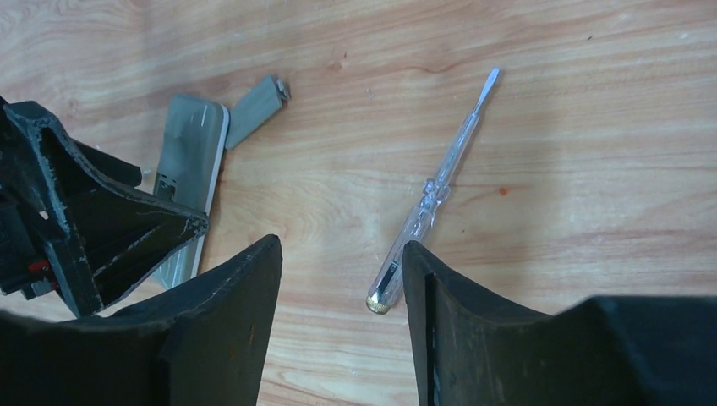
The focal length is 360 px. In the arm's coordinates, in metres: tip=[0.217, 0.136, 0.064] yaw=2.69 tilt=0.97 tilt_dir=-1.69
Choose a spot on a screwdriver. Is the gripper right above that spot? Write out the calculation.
Screwdriver: at (386, 287)
Going straight down, the gripper lands at: (386, 235)
Offset right in the picture: about 0.000 m
Offset up in the picture: about -0.028 m
Picture right, in the arm's axes = (cos(yaw), sin(yaw)) = (cos(2.69), sin(2.69)) = (-0.900, 0.436)
Picture up, in the arm's axes = (-sin(yaw), cos(yaw)) = (-0.436, -0.900)
Move = offset right * picture right + offset up * picture up = 0.000 * (-0.900, 0.436) + (-0.028) * (-0.436, -0.900) = (0.012, 0.025) m
Goal = tip + move = (0.217, 0.136) + (0.012, 0.025) = (0.229, 0.161) m
Length of the move = sqrt(0.012^2 + 0.025^2) = 0.028 m
Lined up (within 0.02 m)? 0.028 >= 0.02, so no
